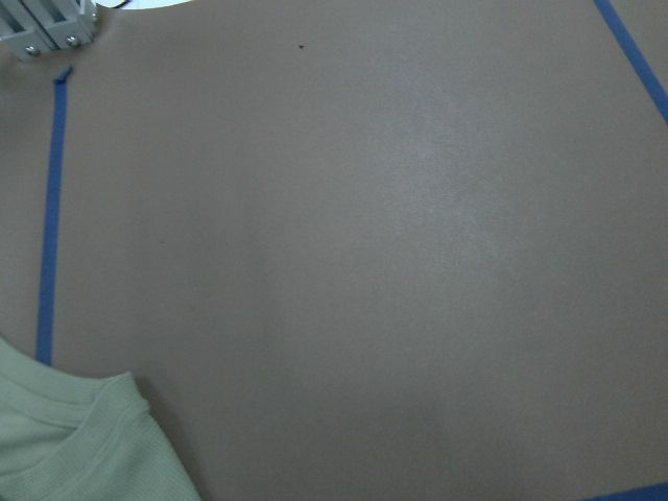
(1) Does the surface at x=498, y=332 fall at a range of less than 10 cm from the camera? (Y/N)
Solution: N
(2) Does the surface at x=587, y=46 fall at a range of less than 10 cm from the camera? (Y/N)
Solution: N
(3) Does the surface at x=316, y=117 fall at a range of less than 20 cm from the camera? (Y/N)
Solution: N
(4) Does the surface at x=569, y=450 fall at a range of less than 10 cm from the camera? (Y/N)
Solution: N
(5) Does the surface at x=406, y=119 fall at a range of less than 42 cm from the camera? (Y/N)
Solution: Y
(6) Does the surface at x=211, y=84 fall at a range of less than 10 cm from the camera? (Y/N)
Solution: N
